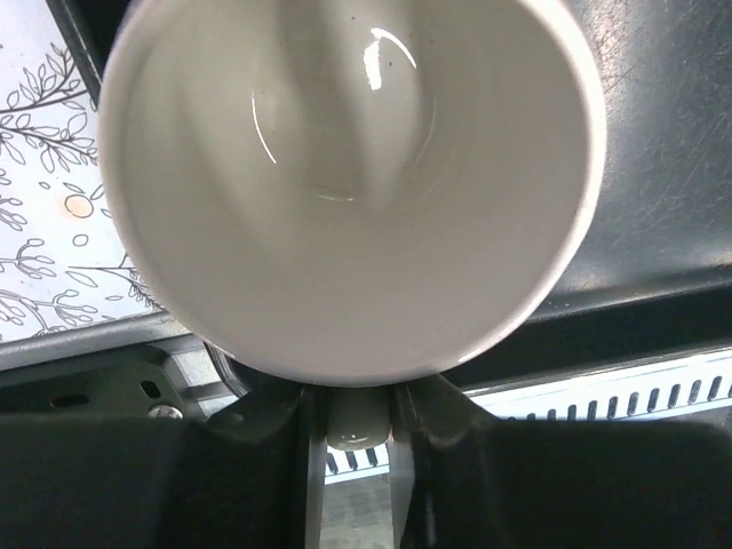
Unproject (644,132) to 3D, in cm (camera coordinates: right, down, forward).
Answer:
(9.8, -5.3, 15.7)

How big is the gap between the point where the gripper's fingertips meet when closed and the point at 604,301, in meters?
0.118

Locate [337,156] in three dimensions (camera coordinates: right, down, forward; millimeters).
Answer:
(-9, -38, 134)

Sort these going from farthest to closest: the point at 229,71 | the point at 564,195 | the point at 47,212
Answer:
the point at 47,212
the point at 229,71
the point at 564,195

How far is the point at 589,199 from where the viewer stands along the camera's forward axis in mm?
84

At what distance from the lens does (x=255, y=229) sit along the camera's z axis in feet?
0.375

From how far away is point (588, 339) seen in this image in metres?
0.190

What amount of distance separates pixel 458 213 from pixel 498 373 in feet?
0.315

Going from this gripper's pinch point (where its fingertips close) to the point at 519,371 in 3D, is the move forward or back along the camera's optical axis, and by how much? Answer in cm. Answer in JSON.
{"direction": "forward", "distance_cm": 3.6}

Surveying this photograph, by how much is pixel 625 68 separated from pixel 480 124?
7.4 centimetres

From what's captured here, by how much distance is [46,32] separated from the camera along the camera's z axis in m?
0.127

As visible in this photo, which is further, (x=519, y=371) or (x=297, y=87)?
(x=519, y=371)

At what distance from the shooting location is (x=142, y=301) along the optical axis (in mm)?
177

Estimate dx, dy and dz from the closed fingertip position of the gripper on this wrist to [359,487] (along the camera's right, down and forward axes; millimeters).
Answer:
(-2, 100, 105)

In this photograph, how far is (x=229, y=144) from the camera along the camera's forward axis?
0.114 m

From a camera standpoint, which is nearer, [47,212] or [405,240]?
[405,240]

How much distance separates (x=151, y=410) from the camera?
200mm

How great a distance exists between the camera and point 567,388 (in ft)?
0.731

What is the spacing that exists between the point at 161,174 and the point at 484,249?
0.238ft

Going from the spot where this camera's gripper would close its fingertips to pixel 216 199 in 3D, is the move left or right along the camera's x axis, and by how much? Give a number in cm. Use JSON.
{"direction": "left", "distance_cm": 3.3}

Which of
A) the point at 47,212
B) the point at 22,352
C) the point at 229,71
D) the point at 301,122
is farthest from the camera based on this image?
the point at 22,352

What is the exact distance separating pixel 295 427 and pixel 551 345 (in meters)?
0.140

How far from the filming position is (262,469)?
6.2 centimetres

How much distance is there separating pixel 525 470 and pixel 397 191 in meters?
0.104

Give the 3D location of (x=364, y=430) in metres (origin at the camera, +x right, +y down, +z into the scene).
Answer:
(-0.001, 0.038, 0.111)

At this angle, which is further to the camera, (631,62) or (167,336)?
(167,336)

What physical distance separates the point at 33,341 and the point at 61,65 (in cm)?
11.4
